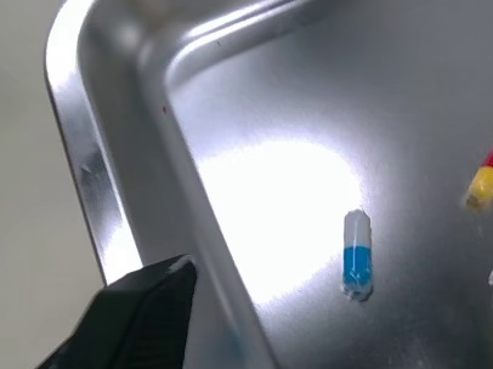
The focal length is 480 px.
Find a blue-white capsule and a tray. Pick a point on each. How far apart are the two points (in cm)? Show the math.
Blue-white capsule: pixel (357, 261), depth ≈ 13.7 cm
Tray: pixel (247, 95), depth ≈ 16.5 cm
Difference across the image ≈ 6.7 cm
Depth difference = 16.5 - 13.7 = 2.8 cm
Total distance = √(difference across the image² + depth difference²) = √(6.7² + 2.8²) = 7.3 cm
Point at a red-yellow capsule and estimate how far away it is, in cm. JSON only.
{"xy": [489, 176], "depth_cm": 14.4}
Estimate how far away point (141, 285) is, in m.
0.078
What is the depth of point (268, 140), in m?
0.158
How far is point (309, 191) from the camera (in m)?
0.149
